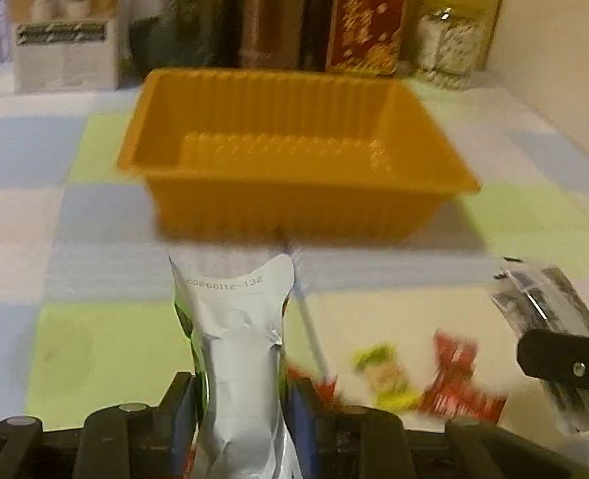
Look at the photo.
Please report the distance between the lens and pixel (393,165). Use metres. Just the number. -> 0.507
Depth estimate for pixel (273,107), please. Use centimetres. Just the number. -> 52.0
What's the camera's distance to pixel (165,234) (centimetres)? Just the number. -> 38.9
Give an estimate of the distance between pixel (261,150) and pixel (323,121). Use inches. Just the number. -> 3.0
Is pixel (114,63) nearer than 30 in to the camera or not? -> Yes
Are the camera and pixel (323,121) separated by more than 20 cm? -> Yes
